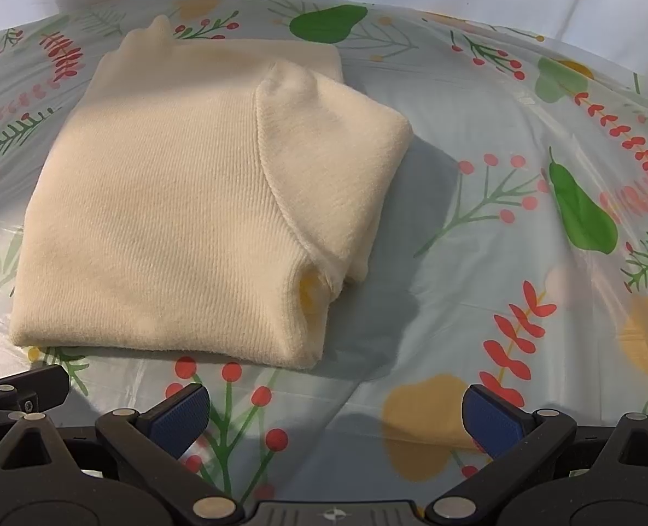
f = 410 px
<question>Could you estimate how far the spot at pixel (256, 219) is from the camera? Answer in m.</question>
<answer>0.200m</answer>
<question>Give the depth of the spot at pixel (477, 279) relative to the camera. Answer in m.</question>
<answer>0.240m</answer>
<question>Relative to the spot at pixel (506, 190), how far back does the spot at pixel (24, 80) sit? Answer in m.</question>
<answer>0.062m</answer>
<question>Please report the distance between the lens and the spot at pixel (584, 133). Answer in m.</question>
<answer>0.308m</answer>
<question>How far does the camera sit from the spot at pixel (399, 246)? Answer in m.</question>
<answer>0.247m</answer>
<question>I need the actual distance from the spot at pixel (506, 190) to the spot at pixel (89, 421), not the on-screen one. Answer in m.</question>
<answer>0.310m</answer>
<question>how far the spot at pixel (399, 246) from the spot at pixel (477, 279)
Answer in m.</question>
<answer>0.053m</answer>
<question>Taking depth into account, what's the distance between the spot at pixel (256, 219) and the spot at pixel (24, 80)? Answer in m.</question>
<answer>0.384m</answer>
